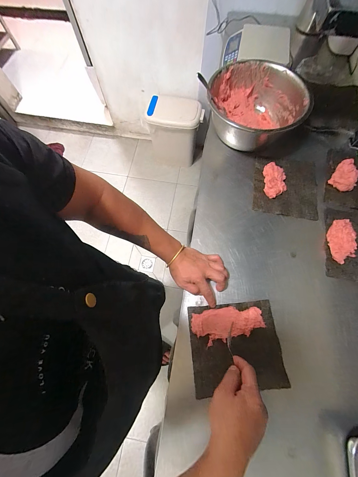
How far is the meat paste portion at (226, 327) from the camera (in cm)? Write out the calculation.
Edges: (192, 331), (261, 314)
True span ≈ 16.6 cm
Apparent span = sqrt((261 - 192)^2 + (331 - 314)^2) = 71 px
Focal length ≈ 200 px
Distance from the camera = focal length * true span / apparent span = 200 * 16.6 / 71 = 46.8 cm
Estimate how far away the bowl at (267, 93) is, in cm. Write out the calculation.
Edges: (207, 100), (313, 100)
True span ≈ 32.4 cm
Apparent span = 313 - 207 = 106 px
Distance from the camera = focal length * true span / apparent span = 200 * 32.4 / 106 = 61.1 cm
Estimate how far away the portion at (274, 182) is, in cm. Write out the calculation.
Edges: (272, 161), (274, 198)
True span ≈ 10.8 cm
Apparent span = sqrt((274 - 272)^2 + (198 - 161)^2) = 37 px
Distance from the camera = focal length * true span / apparent span = 200 * 10.8 / 37 = 58.4 cm
